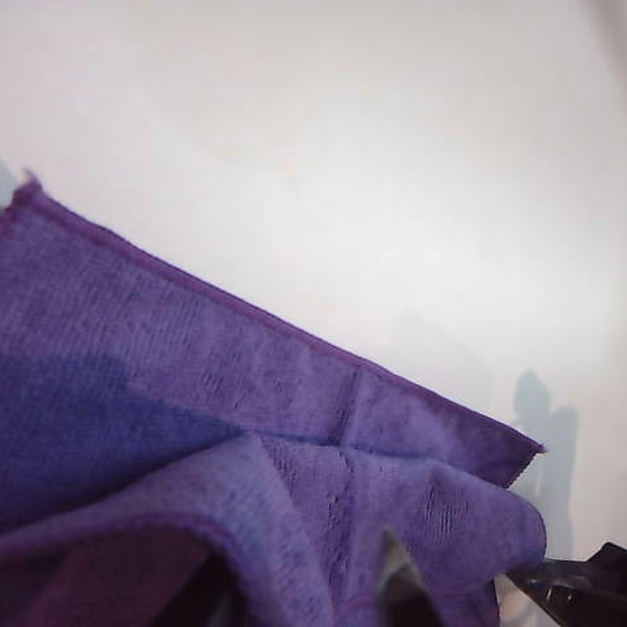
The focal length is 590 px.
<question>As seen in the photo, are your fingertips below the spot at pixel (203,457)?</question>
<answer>Yes.</answer>
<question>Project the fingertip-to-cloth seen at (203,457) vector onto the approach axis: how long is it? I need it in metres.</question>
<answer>0.059 m in the pointing direction.</answer>
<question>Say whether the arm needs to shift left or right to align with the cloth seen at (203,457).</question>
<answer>Easy: left.</answer>
